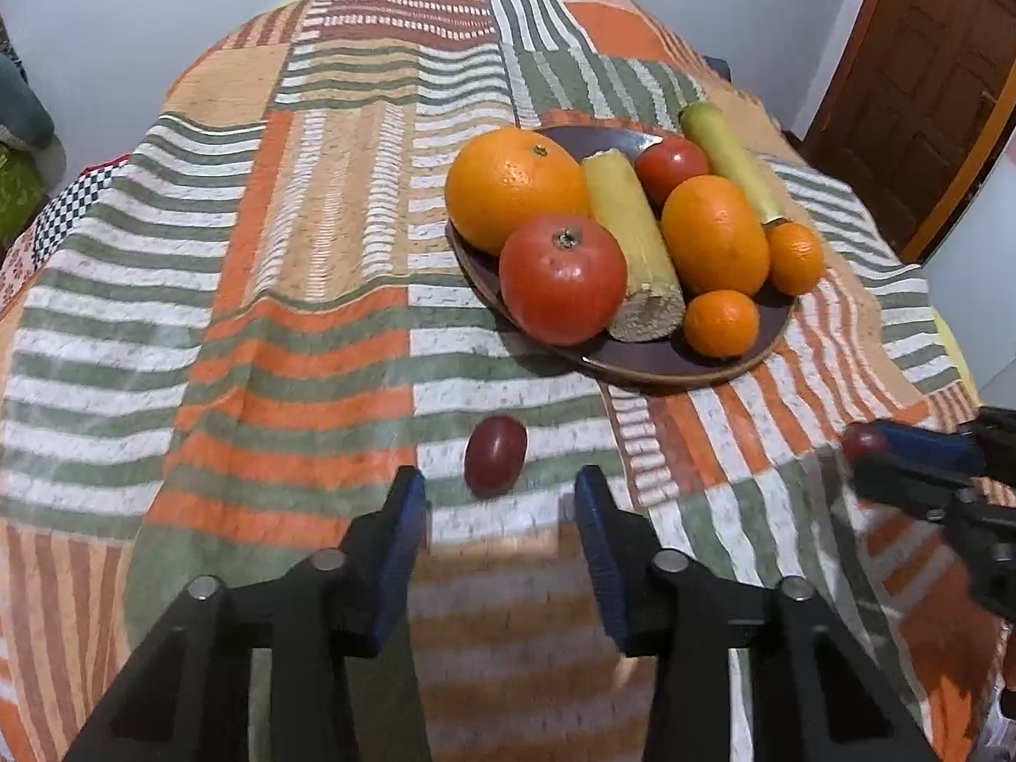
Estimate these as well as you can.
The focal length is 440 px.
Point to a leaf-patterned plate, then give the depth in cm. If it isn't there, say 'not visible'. not visible
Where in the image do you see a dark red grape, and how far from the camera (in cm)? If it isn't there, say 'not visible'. (496,454), 14 centimetres
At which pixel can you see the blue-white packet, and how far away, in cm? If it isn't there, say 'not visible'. not visible
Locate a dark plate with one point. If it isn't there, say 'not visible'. (651,371)
